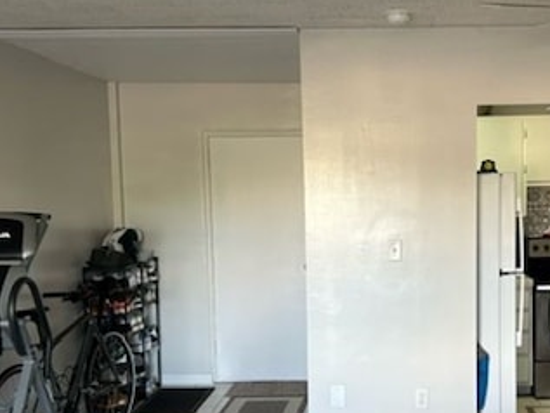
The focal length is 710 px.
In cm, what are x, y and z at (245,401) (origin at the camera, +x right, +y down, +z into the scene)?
(-22, 150, 541)

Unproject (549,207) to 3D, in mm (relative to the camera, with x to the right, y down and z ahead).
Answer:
(2292, 0, 5699)

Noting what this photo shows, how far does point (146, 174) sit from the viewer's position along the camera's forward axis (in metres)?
6.03

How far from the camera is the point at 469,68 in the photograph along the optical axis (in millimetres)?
3793

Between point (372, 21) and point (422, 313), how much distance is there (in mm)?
1579

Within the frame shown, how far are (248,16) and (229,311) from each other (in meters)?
2.92

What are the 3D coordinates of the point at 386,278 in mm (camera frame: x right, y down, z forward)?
(617, 400, 3869)

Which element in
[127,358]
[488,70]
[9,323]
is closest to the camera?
[9,323]

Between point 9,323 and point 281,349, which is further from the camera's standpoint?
point 281,349

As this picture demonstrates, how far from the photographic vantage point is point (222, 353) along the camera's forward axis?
5982 mm

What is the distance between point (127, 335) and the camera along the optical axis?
5.32 metres

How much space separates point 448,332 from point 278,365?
239 cm

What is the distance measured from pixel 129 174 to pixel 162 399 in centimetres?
185

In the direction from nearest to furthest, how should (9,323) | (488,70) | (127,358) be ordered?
1. (9,323)
2. (488,70)
3. (127,358)

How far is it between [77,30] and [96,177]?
183 cm

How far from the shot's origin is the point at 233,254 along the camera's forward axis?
5958 mm

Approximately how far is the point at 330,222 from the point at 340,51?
927mm

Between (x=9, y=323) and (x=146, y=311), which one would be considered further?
(x=146, y=311)

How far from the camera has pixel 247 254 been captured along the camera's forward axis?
5942 mm

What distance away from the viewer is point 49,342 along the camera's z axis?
3843 millimetres

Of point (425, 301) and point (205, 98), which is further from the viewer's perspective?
point (205, 98)

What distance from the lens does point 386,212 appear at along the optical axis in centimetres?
387

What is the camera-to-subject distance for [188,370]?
19.7 feet
